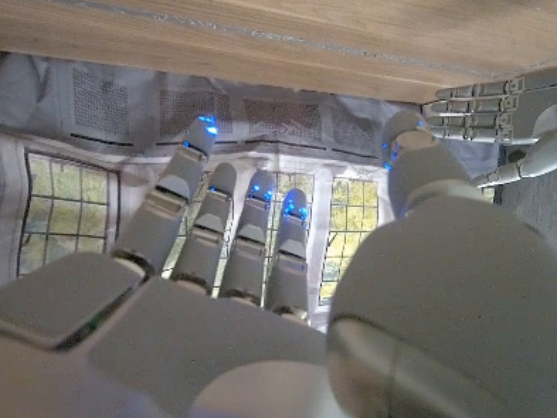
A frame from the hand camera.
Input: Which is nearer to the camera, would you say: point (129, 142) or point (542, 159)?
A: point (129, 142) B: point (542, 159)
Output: B
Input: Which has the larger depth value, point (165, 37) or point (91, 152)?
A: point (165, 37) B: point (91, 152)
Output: B
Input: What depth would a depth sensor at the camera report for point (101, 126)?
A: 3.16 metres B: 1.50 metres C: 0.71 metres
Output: C
